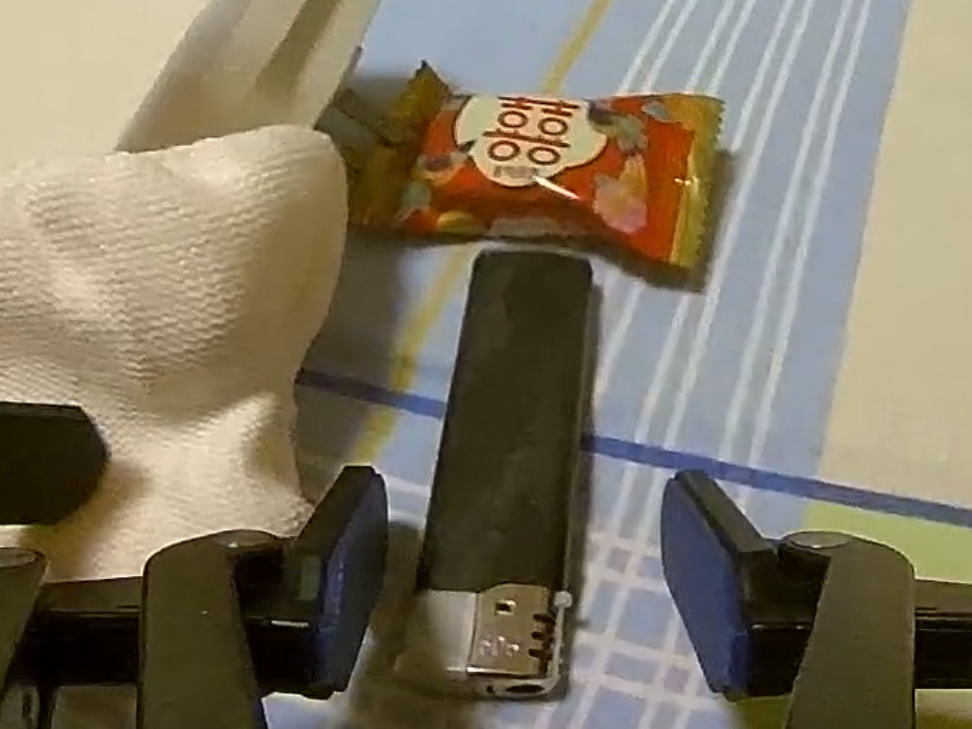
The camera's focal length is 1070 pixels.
The physical width of the black lighter comes out to 2.3 cm.
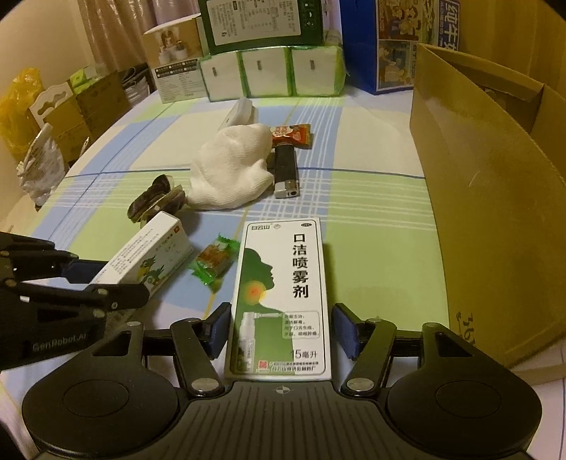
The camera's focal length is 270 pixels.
The physical width of the packet at 217,257 comes out to 2.5 cm.
